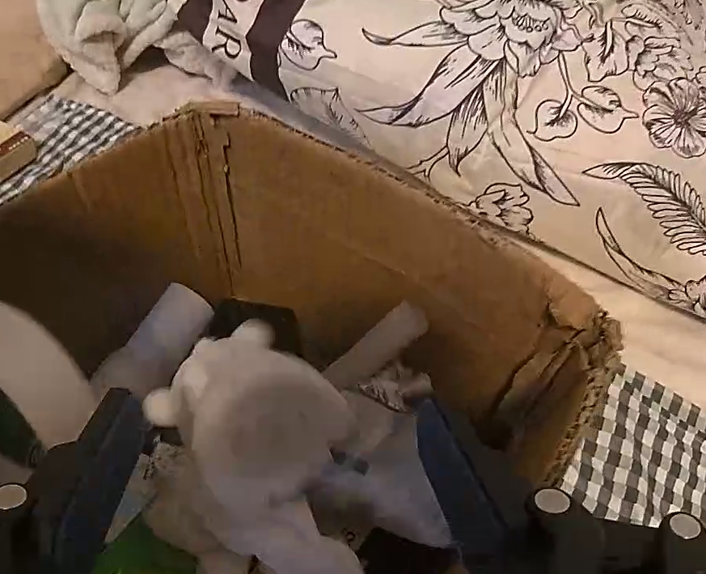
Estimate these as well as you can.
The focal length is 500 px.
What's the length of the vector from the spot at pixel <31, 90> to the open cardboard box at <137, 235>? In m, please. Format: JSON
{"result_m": 0.42}
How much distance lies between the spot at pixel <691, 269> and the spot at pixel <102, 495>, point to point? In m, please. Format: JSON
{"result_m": 0.40}
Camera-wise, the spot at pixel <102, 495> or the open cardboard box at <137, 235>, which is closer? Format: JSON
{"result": "spot at pixel <102, 495>"}
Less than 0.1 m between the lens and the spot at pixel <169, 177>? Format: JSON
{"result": false}
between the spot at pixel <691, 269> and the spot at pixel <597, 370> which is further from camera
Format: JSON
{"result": "spot at pixel <691, 269>"}
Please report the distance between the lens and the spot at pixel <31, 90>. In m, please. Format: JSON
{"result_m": 0.49}
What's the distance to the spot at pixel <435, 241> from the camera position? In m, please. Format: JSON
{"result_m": 0.20}
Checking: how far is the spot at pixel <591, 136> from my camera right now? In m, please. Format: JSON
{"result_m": 0.33}
